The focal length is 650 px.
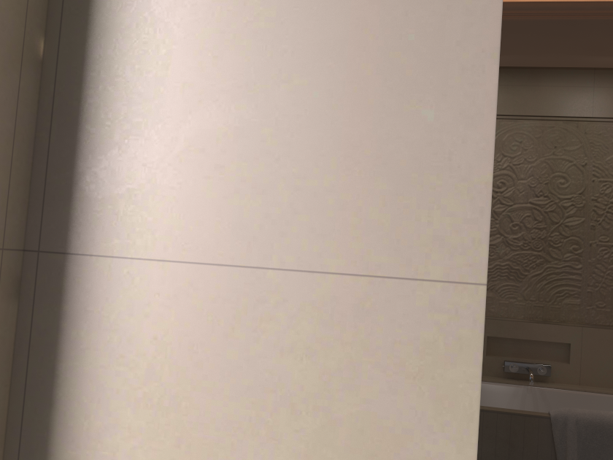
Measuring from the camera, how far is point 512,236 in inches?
163

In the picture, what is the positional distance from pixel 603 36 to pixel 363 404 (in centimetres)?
343

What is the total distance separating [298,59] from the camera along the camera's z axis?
65cm

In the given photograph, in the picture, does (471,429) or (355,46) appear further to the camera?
(355,46)

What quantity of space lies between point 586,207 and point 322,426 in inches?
152

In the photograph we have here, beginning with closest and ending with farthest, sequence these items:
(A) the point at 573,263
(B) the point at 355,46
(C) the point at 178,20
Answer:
1. (B) the point at 355,46
2. (C) the point at 178,20
3. (A) the point at 573,263

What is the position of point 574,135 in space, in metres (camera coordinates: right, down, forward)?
(1.72, -0.61, 4.09)

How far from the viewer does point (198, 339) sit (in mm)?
649

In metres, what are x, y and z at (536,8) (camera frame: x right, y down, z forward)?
(1.17, -1.12, 3.25)

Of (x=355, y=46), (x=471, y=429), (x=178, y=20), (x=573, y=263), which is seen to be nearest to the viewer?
(x=471, y=429)

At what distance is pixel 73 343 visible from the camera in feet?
2.22

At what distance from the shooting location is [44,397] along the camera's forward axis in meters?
0.68

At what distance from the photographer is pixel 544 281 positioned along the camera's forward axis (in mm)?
4078

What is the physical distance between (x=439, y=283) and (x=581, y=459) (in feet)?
9.09

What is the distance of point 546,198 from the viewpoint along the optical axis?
410 cm

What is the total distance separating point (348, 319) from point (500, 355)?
3765 millimetres

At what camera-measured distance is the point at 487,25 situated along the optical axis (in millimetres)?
608

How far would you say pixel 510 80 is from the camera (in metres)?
4.17

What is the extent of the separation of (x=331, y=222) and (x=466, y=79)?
187 millimetres

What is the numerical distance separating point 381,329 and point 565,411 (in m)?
2.75

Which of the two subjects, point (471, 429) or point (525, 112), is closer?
point (471, 429)

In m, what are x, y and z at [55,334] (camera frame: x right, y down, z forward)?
(-0.26, 0.11, 0.68)

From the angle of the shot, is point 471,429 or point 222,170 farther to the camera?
point 222,170
